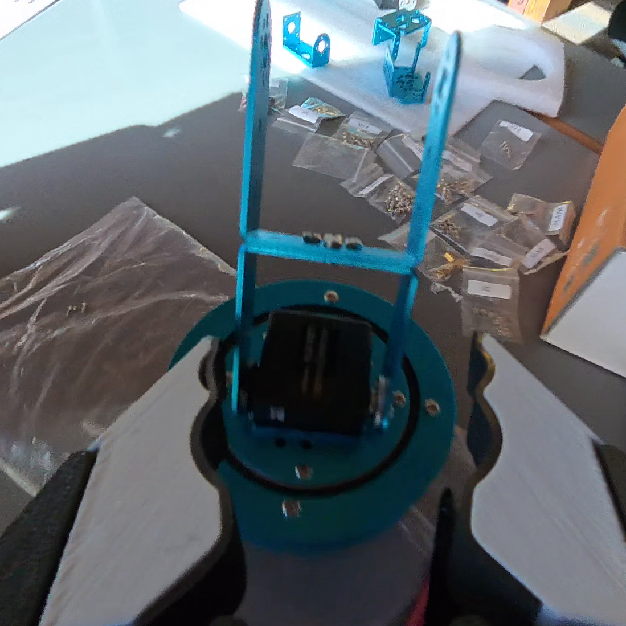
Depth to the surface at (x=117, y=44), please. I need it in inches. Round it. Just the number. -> 19
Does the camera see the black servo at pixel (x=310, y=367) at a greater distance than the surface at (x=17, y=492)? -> Nope.
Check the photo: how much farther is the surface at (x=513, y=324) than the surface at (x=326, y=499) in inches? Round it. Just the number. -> 6
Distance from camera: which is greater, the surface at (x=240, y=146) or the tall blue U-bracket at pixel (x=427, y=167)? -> surface at (x=240, y=146)
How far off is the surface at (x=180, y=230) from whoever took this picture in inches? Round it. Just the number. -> 14
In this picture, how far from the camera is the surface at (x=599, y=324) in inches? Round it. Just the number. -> 10
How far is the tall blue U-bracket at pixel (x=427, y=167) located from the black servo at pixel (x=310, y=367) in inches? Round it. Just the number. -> 3
